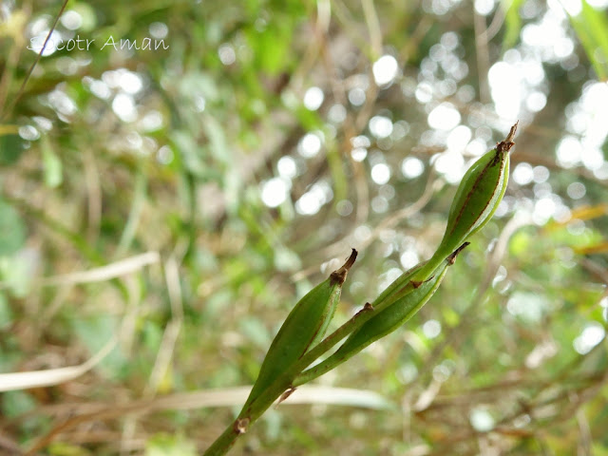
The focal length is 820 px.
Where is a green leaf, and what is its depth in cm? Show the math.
Pixel: (51, 164)
Endpoints: (45, 136), (56, 186)
Size in the image = sqrt((56 - 45)^2 + (186 - 136)^2) = 51 px
Actual size: about 4.0 cm
Depth = focal length * actual size / size in the image = 820 * 4.0 / 51 = 64.3 cm
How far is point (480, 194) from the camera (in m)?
0.263
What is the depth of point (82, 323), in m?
0.747
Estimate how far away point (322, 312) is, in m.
0.271
